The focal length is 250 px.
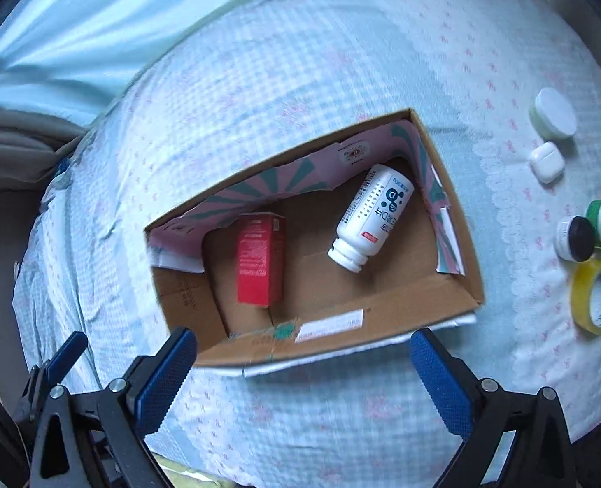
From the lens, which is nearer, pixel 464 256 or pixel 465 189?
pixel 464 256

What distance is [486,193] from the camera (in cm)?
23.0

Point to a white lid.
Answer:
(553, 115)

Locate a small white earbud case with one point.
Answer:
(548, 162)

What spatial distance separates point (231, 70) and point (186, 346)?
0.424 meters

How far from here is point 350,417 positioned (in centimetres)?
27.4

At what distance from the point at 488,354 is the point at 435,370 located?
0.237 m

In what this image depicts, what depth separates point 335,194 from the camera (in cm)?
28.5

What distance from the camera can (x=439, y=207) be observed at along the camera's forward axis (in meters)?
0.196

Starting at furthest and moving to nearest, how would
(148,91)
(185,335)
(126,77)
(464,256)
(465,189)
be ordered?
(126,77) → (148,91) → (465,189) → (464,256) → (185,335)

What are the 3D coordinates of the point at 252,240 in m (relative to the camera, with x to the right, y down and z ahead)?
(-0.054, -0.004, 0.280)

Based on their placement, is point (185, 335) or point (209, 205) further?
point (209, 205)

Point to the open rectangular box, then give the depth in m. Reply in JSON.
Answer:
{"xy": [383, 307], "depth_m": 0.221}

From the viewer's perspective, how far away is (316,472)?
11.15 inches

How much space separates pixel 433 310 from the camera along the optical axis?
0.176m

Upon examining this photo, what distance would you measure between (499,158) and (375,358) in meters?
0.289

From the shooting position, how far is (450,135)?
0.790ft

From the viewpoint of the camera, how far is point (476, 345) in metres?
0.229

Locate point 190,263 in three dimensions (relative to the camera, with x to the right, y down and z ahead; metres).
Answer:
(-0.146, 0.024, 0.311)

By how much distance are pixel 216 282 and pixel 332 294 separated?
0.543ft
